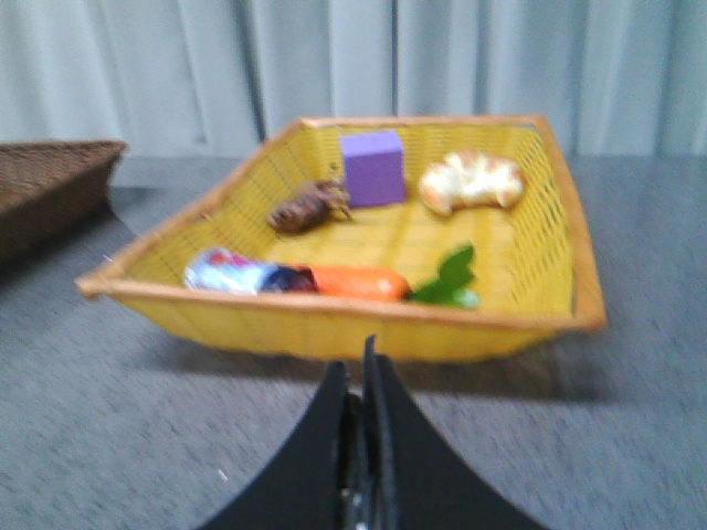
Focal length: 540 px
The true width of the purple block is 56 millimetres.
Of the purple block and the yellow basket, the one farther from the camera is the purple block.
